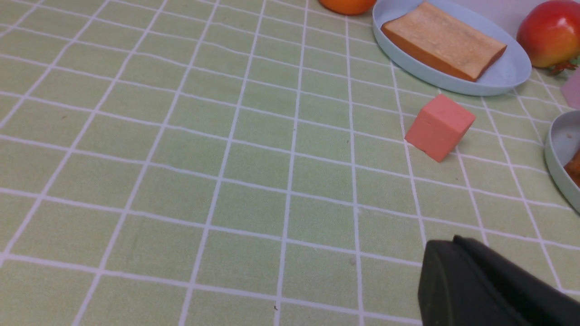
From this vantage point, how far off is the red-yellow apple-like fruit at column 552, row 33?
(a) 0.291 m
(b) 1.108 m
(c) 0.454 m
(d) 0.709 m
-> (c)
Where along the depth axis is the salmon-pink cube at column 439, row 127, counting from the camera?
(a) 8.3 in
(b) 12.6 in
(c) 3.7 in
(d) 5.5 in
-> (b)
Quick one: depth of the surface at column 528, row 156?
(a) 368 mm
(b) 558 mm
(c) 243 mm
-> (a)
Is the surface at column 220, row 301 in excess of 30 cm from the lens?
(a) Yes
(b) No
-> (b)
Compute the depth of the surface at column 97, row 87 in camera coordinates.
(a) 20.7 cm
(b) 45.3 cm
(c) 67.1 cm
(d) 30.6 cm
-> (d)
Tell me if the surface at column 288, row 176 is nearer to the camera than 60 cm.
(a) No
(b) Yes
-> (b)
